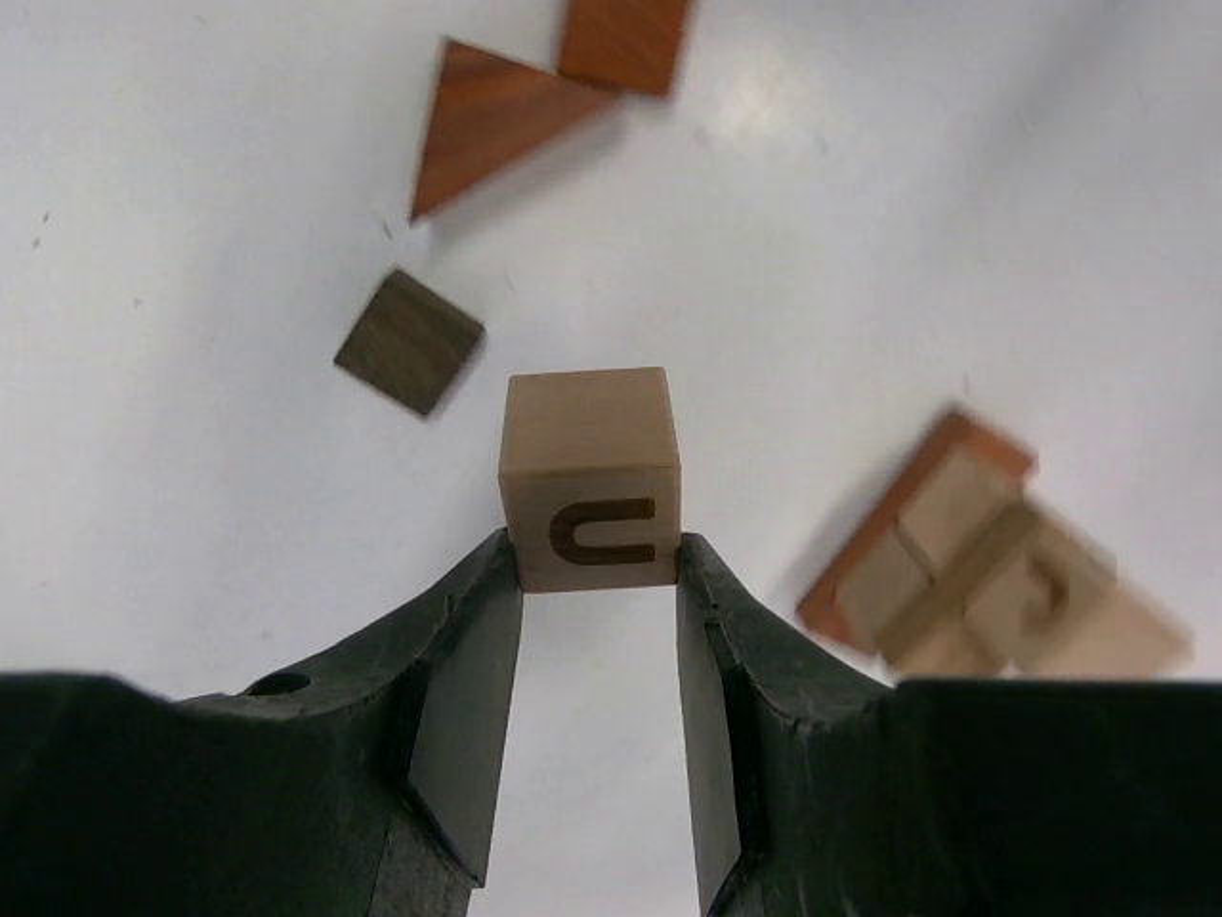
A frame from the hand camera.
- Rotate this picture by 180°. Which side is the reddish triangle on relative to the wood block tower, left or right?
= right
- Judging sizes from this photo as if everything were the same distance away, would you overestimate or underestimate the size of the light tan cube near (590, 459) relative to the dark brown square?
= overestimate
- Where would you grab the dark brown square, its right or left side, to pull it in toward the middle of the image?
= right
- Viewed in portrait after an anticlockwise quarter-turn, does the dark brown square lie toward the top or bottom?
= bottom
- Which direction, as seen by the camera, would carry the reddish triangle toward the wood block tower rather than away from it: left or right?
= right
- Picture a shutter sliding down over the image from the top. Which gets covered first: the reddish cube near (627, 39) or the wood block tower?
= the reddish cube
